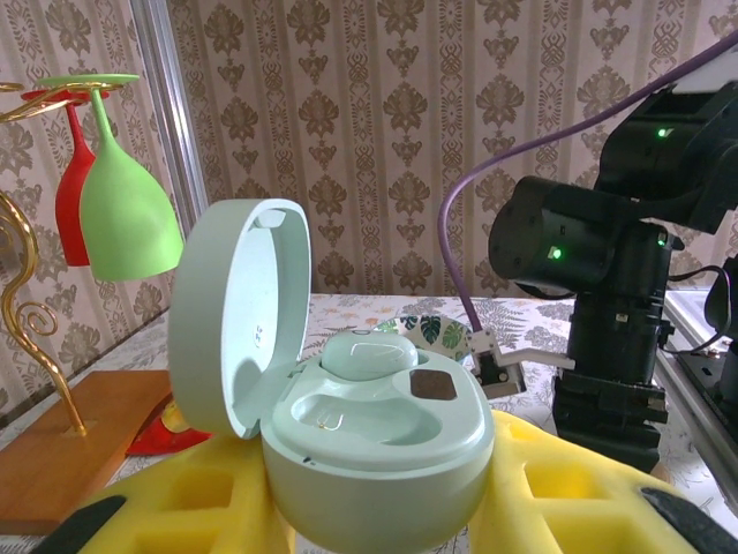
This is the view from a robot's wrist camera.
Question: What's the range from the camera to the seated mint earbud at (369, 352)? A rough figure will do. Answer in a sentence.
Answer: Seen from the camera, the seated mint earbud at (369, 352) lies at a depth of 0.10 m.

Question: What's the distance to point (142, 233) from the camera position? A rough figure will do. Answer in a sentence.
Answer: Point (142, 233) is at a depth of 0.39 m.

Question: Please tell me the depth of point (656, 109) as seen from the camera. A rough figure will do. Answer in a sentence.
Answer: In camera coordinates, point (656, 109) has a depth of 0.30 m.

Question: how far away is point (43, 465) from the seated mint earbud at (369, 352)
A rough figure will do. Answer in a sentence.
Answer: The Euclidean distance from the seated mint earbud at (369, 352) to point (43, 465) measures 0.46 m.

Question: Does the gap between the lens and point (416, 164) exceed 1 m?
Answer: no

